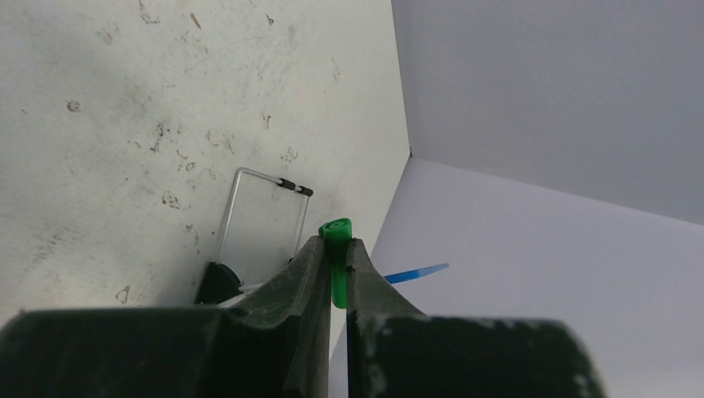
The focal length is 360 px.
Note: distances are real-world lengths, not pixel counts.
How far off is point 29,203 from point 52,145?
0.035 metres

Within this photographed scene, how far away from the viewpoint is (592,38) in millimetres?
562

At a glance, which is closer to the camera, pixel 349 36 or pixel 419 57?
pixel 349 36

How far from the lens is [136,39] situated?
230 millimetres

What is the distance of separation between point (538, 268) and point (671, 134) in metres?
0.380

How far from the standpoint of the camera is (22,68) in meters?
0.182

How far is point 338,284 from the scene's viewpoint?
0.452 feet

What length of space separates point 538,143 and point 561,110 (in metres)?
0.120

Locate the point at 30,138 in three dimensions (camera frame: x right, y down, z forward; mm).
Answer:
(-173, -35, 192)

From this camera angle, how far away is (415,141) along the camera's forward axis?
100.3cm

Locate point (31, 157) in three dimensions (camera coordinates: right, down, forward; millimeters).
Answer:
(-175, -25, 195)

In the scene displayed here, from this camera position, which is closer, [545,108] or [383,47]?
[383,47]

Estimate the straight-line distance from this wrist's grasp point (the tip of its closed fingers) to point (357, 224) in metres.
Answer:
0.588

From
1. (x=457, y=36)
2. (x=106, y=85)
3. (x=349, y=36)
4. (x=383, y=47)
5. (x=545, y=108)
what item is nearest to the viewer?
(x=106, y=85)

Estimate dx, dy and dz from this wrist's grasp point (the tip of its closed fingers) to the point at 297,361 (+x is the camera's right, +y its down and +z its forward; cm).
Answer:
(-0.4, 1.1, -8.8)

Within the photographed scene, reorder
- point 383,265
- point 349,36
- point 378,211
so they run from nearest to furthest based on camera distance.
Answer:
point 349,36
point 378,211
point 383,265

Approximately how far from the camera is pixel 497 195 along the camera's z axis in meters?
0.972

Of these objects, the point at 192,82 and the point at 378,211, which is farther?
the point at 378,211

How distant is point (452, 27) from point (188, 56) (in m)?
0.532

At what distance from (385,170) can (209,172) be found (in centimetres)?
54.5

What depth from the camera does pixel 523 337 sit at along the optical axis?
0.033 meters

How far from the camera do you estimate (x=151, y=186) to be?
0.270 metres

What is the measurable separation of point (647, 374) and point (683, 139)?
476mm

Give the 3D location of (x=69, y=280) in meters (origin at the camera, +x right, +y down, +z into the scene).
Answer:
(-0.183, 0.050, 0.231)

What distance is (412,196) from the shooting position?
1.022 metres

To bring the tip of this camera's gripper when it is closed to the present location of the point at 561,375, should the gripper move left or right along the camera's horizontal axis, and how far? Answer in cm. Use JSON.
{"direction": "right", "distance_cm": 2.4}

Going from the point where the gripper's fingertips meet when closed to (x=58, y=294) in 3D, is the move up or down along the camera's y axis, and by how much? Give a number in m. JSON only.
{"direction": "down", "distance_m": 0.042}
